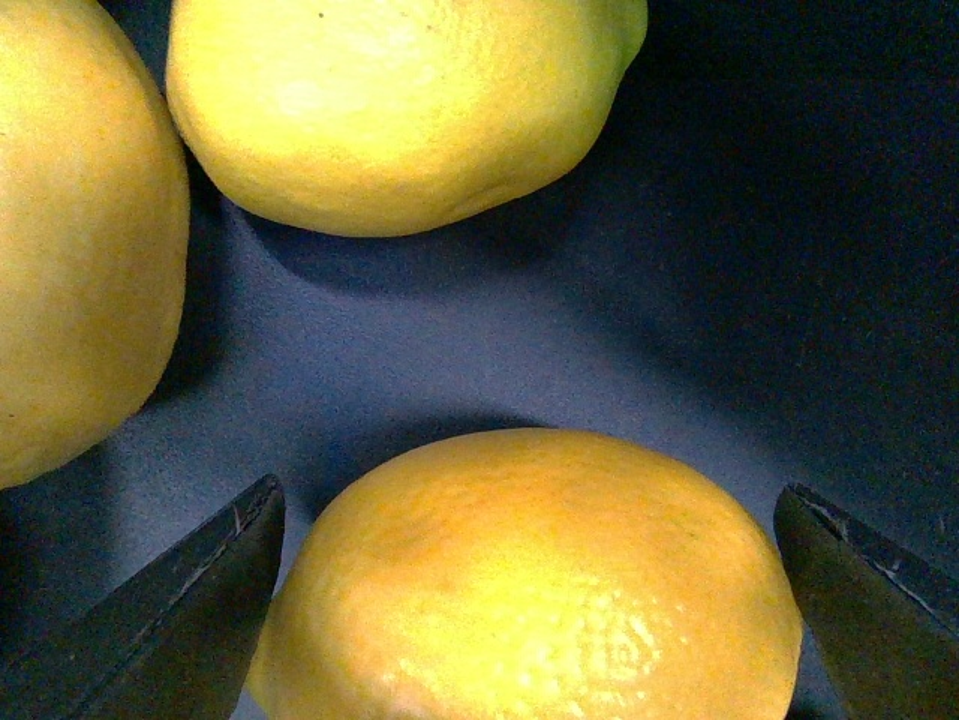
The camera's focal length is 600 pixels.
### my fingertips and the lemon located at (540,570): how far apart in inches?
1.0in.

